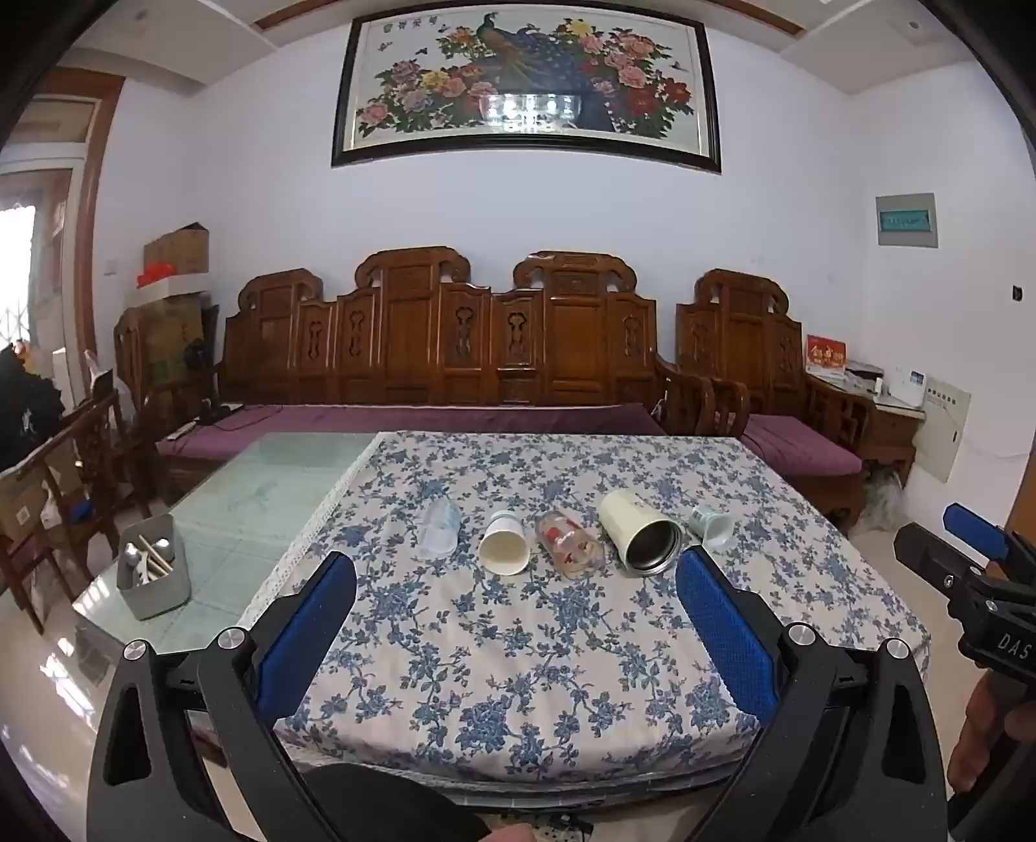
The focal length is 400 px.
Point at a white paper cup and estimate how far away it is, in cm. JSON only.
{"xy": [504, 545], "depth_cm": 52.2}
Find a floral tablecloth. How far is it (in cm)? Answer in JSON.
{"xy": [518, 648], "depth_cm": 40.8}
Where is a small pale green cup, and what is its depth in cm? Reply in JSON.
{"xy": [711, 523], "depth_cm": 56.1}
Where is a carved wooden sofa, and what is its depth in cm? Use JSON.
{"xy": [441, 337], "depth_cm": 162.3}
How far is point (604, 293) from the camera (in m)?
1.579
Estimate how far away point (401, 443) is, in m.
0.954
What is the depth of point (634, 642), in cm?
41.1
